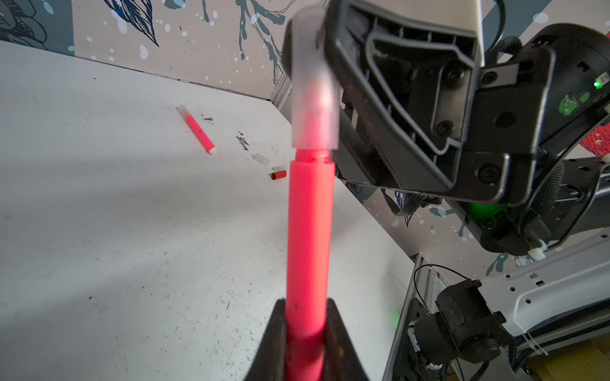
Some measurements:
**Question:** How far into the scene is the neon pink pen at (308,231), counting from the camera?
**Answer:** 65 mm.

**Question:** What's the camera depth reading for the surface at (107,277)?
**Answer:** 214 mm.

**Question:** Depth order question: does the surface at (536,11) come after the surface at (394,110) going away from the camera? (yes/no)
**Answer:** Yes.

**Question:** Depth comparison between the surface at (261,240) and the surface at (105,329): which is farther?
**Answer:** The surface at (261,240).

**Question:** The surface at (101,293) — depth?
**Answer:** 204 mm.

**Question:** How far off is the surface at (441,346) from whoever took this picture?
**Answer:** 342 mm.

